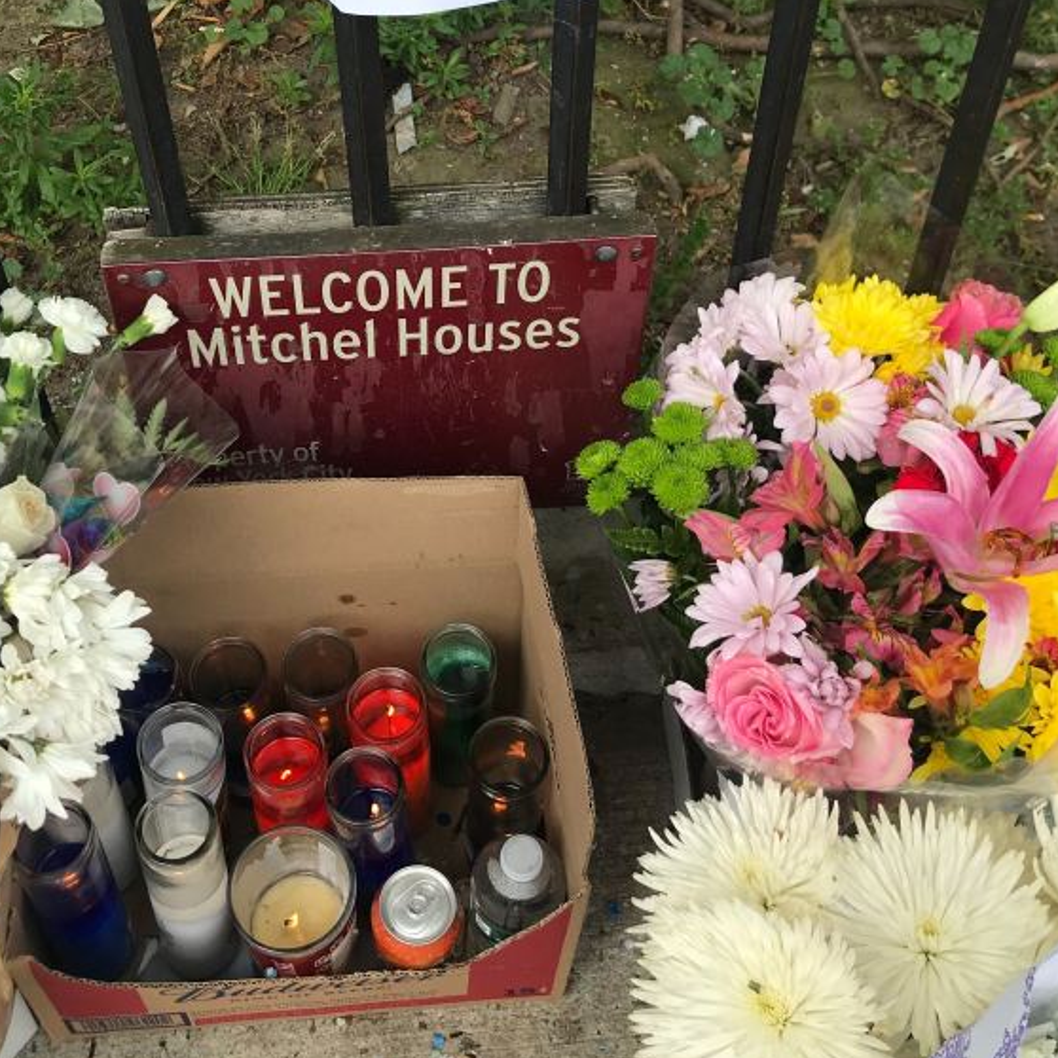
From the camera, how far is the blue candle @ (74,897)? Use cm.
Looks like 142.9 cm.
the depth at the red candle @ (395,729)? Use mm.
It's about 1576 mm away.
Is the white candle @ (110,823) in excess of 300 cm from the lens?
No
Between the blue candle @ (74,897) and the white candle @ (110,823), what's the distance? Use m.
Around 0.101 m.
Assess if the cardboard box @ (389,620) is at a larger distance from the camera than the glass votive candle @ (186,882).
Yes
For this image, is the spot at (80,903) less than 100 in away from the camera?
Yes
